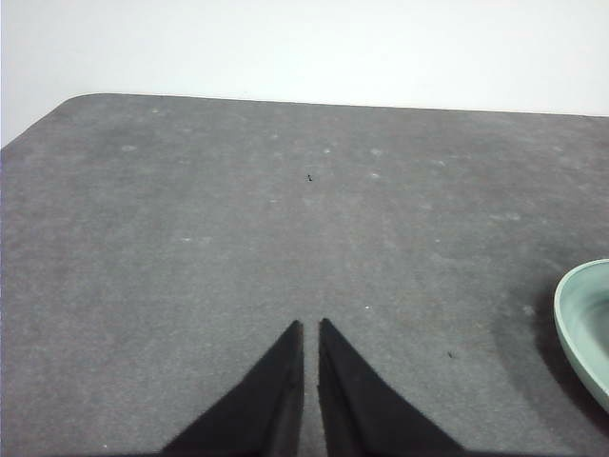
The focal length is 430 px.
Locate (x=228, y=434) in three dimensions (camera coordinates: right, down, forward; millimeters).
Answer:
(-14, 34, 71)

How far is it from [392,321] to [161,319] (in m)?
0.155

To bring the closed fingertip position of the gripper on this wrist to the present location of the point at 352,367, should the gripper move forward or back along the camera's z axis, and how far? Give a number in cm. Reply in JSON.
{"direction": "back", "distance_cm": 3.1}

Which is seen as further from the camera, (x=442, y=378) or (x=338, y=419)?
(x=442, y=378)

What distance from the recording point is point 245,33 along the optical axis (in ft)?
2.102

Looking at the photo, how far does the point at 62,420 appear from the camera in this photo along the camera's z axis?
0.723 feet

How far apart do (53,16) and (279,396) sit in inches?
28.07

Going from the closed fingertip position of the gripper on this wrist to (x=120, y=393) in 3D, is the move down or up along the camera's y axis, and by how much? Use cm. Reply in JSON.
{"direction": "down", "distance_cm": 6.0}

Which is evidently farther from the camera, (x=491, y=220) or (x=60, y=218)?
(x=491, y=220)

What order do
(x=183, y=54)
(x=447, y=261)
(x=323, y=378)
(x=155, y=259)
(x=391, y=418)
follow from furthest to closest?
(x=183, y=54)
(x=447, y=261)
(x=155, y=259)
(x=323, y=378)
(x=391, y=418)

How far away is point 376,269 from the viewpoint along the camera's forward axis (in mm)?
346

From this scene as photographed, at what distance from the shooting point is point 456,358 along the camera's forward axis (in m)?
0.274

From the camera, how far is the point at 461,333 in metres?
0.292

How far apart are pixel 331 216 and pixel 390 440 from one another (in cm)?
34.5

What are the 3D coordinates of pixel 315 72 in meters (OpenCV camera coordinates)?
(0.006, -0.246, 0.682)

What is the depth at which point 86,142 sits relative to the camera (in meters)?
0.510

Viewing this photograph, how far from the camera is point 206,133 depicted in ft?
1.842

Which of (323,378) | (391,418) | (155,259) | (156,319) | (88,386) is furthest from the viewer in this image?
(155,259)

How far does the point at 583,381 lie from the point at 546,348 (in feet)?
0.138

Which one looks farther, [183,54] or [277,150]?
[183,54]

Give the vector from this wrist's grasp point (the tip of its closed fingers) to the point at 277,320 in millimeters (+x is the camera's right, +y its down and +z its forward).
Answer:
(-24, 32, 167)

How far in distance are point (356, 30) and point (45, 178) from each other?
46.9 cm

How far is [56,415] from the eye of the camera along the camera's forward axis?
0.222 meters

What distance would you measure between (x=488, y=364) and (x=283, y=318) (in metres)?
0.134

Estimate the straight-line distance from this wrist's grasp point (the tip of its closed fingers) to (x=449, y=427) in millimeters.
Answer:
152

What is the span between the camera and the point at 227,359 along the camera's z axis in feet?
0.854

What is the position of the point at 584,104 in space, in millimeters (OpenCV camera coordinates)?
(474, -217, 753)
